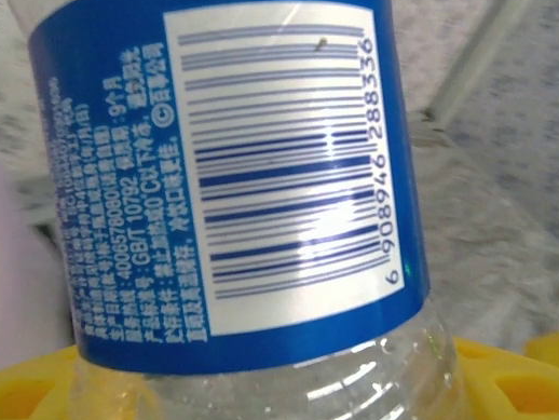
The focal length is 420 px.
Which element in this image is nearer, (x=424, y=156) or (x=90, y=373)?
(x=90, y=373)

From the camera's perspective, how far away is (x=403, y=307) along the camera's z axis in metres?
0.069

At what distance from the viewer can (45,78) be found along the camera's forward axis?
63mm

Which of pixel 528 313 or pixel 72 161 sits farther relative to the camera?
pixel 528 313

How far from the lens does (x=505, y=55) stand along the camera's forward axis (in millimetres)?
712

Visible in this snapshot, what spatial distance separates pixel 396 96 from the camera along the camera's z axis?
0.070 m

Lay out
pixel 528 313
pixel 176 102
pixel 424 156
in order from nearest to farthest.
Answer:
pixel 176 102 < pixel 528 313 < pixel 424 156

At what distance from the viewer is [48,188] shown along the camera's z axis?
1.559ft

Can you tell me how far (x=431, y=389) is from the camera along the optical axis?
6.9 centimetres

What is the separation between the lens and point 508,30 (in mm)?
694

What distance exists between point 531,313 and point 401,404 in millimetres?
585

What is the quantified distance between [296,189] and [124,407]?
0.042 meters

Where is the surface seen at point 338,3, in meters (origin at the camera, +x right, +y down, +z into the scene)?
(0.008, -0.030, 0.060)

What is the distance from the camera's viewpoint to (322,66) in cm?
6.0

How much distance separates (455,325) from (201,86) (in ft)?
1.737

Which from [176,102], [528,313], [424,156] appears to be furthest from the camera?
[424,156]

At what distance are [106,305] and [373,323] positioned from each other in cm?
4.0

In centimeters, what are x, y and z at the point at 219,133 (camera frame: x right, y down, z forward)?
(-0.8, -1.0, 5.7)

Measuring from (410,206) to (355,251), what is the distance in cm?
1.6

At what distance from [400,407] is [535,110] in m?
0.775

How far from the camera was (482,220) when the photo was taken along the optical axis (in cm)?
64.3

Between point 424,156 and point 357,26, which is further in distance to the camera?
point 424,156

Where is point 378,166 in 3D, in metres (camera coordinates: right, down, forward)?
(0.015, -0.007, 0.065)
